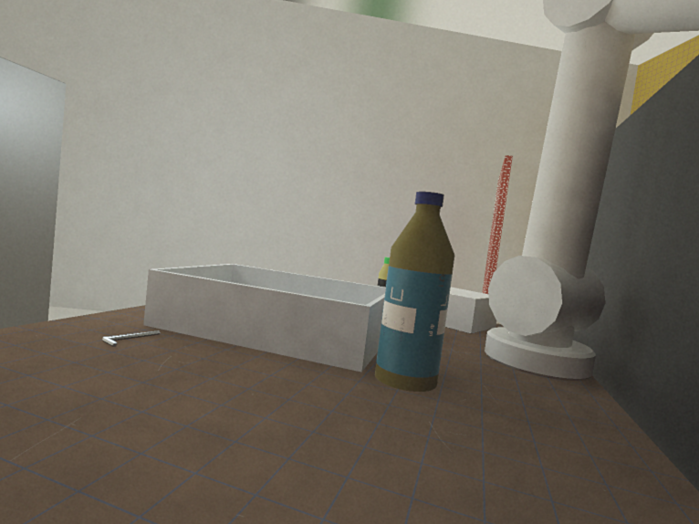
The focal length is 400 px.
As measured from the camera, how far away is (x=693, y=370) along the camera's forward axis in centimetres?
34.8

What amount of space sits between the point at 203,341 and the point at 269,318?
90 mm

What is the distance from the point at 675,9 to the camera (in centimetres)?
40.7

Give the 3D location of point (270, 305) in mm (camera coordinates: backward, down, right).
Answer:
(-477, 52, -95)

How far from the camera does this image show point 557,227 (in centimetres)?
52.9

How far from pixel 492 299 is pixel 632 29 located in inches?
14.62

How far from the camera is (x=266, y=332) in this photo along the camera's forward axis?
1.575 ft

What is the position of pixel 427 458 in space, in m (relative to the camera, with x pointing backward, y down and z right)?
(-0.285, 0.140, 0.055)

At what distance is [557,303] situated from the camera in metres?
0.502

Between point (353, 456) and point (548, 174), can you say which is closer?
point (353, 456)

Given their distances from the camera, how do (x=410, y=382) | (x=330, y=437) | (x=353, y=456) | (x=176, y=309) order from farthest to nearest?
(x=176, y=309)
(x=410, y=382)
(x=330, y=437)
(x=353, y=456)

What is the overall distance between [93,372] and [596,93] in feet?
2.118

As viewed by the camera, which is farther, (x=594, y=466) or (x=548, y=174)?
(x=548, y=174)

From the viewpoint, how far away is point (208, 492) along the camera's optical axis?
0.222 m

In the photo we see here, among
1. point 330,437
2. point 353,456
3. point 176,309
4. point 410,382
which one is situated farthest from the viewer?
point 176,309

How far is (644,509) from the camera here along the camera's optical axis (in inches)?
10.12

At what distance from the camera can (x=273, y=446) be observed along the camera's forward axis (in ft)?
0.904

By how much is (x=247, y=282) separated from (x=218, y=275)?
0.054m

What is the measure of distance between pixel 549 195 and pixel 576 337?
0.330 meters

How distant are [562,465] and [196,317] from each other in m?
0.417

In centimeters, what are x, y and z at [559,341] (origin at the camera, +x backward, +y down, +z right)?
(-53.8, 10.7, 28.2)

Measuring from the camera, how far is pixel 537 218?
0.549 metres
